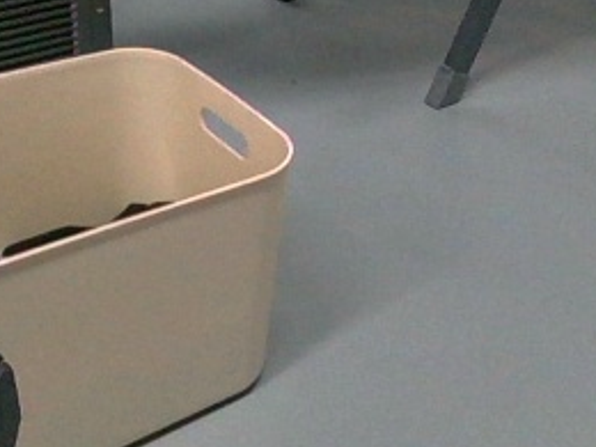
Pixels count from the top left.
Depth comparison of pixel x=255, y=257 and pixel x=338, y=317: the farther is pixel x=338, y=317.
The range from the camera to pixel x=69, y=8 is 45.9 in.
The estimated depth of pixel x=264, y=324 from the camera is 31.6 in.
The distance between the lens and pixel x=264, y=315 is 31.3 in.
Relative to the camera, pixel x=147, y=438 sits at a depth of 31.0 in.
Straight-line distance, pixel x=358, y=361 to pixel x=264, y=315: 5.4 in.
